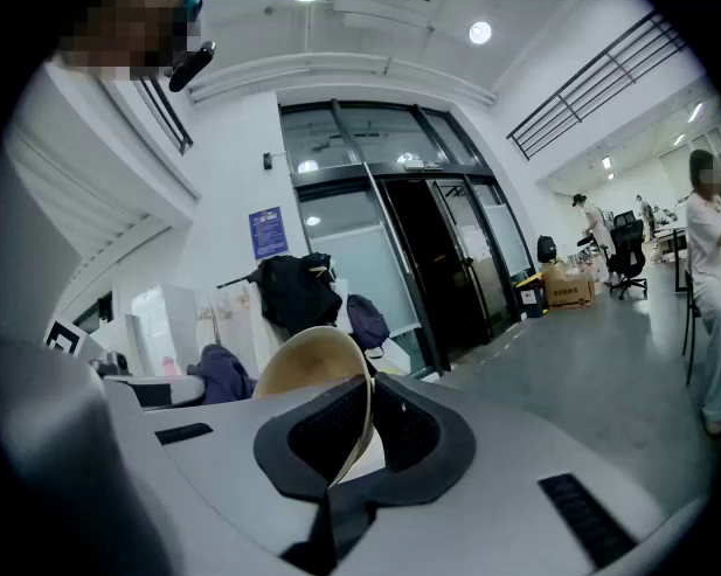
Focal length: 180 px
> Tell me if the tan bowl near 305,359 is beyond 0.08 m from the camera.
yes
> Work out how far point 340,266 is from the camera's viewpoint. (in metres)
1.87 m
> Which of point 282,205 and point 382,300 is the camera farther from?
point 382,300
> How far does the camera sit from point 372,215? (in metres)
2.10 m
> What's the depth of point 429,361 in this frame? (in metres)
1.91 m
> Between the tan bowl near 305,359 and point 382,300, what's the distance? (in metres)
1.78 m
